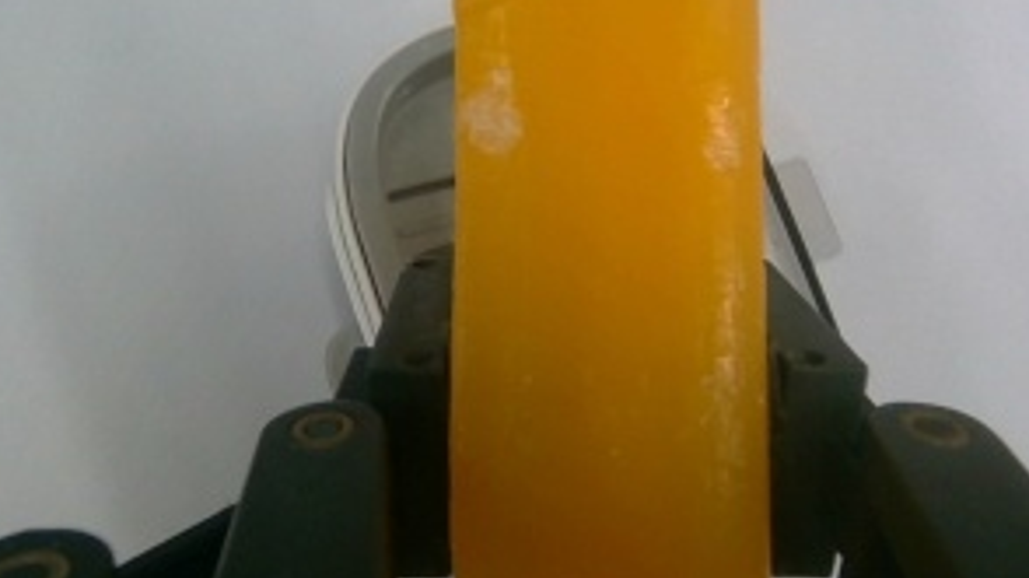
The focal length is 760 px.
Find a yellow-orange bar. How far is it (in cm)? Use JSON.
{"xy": [607, 404], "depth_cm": 6.9}
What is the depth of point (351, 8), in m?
0.21
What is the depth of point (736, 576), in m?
0.07
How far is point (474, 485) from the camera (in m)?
0.07
